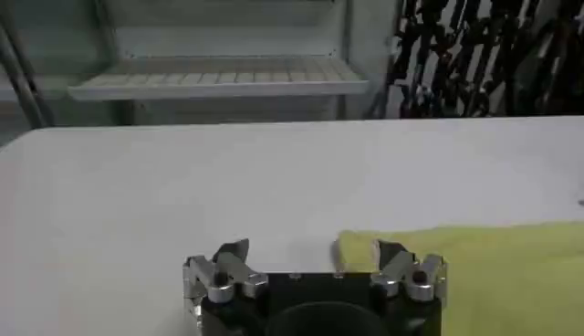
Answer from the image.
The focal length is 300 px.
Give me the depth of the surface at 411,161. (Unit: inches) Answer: 16.0 in
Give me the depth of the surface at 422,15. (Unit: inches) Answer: 40.7 in
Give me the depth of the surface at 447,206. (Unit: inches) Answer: 12.7 in
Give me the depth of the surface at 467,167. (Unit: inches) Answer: 15.6 in
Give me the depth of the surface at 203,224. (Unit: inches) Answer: 11.6 in
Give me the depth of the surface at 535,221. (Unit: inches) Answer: 12.0 in
